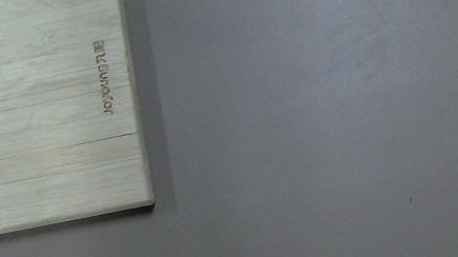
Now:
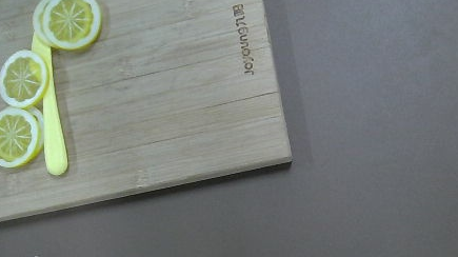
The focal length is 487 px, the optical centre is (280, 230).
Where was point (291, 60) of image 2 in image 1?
[155, 98]
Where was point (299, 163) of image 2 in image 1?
[163, 206]
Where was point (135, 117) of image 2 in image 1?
out of view
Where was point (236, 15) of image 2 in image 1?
[96, 51]
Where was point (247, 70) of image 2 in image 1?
[107, 109]
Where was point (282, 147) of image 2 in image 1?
[141, 191]
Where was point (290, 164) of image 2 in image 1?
[152, 207]
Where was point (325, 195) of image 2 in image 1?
[187, 239]
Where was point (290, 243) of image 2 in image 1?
out of view
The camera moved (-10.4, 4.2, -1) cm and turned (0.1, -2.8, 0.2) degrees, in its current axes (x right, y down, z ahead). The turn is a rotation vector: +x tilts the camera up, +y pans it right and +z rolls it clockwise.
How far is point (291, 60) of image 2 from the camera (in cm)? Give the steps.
In image 1: (155, 98)
Lens distortion: small
Corrected for the turn = (155, 98) rotated by (-0.1, 2.8, -0.2) degrees = (180, 101)
Shift in x = 180 - 291 = -111 px
Pixels from centre = 180 - 280 = -100 px
Depth = (focal length · move right - pixels from centre · move ahead) / shift = (487 · (-10.4) - (-100) · (-1)) / (-111) = (-5064.8 - 100) / (-111) = -5164.8 / (-111) = 46.5 cm
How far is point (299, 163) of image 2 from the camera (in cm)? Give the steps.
In image 1: (163, 206)
Lens distortion: small
Corrected for the turn = (163, 206) rotated by (-0.1, 2.8, -0.2) degrees = (188, 207)
Shift in x = 188 - 299 = -111 px
Pixels from centre = 188 - 280 = -92 px
Depth = (focal length · move right - pixels from centre · move ahead) / shift = (487 · (-10.4) - (-92) · (-1)) / (-111) = (-5064.8 - 92) / (-111) = -5156.8 / (-111) = 46.5 cm
